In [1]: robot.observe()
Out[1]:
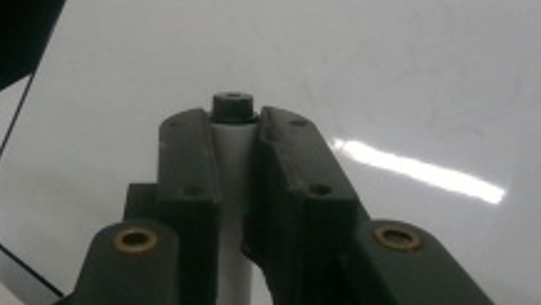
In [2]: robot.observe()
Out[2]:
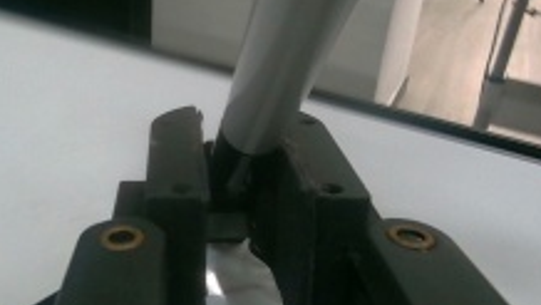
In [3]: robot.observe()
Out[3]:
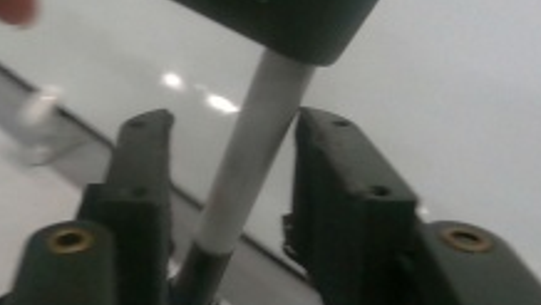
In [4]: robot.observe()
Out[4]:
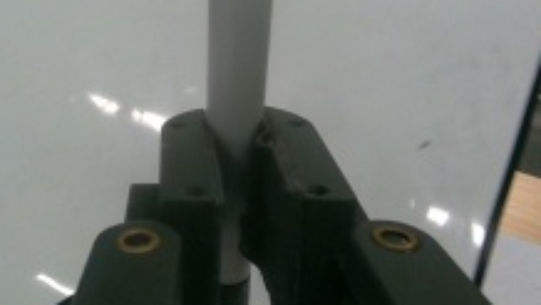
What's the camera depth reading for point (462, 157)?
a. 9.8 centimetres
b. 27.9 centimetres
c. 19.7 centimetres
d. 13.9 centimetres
c
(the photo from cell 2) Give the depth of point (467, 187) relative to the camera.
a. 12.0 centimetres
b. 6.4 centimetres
a
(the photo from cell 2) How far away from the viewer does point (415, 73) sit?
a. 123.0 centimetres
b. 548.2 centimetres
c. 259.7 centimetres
c
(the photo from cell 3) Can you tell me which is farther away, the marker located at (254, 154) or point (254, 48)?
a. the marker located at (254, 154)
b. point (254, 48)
b
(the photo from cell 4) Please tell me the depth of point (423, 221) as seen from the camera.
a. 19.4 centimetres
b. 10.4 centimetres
a
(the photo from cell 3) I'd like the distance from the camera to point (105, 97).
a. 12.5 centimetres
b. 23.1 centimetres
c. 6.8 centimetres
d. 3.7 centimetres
b
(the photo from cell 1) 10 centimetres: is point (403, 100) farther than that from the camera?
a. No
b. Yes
b
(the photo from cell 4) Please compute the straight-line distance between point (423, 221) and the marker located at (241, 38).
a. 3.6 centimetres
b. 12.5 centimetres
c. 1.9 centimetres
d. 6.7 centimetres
b
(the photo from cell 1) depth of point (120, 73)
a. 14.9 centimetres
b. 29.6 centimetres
b
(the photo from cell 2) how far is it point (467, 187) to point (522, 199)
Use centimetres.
1.0 centimetres
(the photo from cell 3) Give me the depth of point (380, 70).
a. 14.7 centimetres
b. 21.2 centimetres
b
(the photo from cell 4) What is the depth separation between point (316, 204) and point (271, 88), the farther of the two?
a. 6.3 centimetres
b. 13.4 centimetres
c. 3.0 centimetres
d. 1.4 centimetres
b
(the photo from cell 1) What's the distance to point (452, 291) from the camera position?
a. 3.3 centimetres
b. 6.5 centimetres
b
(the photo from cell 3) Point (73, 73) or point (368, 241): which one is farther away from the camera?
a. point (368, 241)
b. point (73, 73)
b
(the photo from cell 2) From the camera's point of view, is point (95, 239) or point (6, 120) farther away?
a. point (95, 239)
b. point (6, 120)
b
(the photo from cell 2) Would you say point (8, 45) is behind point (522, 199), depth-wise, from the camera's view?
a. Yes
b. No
a
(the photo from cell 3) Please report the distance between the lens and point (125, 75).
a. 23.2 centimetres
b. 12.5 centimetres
a
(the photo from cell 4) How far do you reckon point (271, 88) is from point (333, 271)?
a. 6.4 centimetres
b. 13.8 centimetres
b
